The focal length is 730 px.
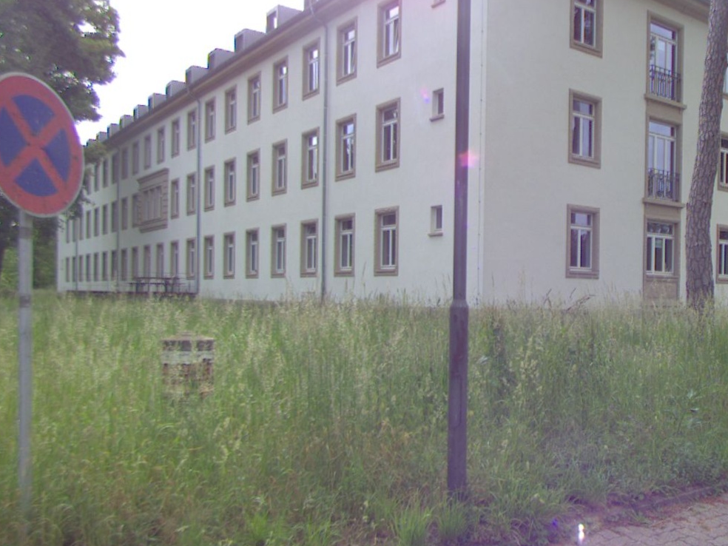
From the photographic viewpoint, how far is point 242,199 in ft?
120

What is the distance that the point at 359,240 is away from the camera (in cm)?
2693

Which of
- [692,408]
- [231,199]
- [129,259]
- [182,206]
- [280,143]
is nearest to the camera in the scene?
[692,408]

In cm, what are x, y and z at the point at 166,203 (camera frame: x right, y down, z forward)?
(-1161, -393, 4704)

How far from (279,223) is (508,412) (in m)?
27.0

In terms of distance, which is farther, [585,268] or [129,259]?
[129,259]

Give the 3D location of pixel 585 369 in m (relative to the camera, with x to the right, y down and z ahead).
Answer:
(1.76, 0.74, 5.64)

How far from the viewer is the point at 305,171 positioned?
31.1m

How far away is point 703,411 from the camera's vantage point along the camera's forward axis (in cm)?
575

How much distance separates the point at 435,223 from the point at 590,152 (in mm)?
5679

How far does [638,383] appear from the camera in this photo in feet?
21.4

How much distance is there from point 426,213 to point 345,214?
17.0 feet

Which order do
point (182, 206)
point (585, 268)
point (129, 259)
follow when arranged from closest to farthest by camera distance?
point (585, 268), point (182, 206), point (129, 259)

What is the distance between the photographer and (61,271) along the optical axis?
75649mm

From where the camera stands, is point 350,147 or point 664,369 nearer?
point 664,369

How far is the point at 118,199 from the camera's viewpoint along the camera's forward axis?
187 feet

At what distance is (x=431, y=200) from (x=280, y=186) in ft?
38.3

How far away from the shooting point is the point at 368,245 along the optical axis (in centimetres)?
2632

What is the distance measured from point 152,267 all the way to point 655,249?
3385 cm

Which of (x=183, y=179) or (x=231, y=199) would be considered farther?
(x=183, y=179)

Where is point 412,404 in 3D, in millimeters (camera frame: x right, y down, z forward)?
(349, 900, 5205)

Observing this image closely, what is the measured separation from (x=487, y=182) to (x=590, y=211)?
4544mm

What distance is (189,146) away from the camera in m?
43.4
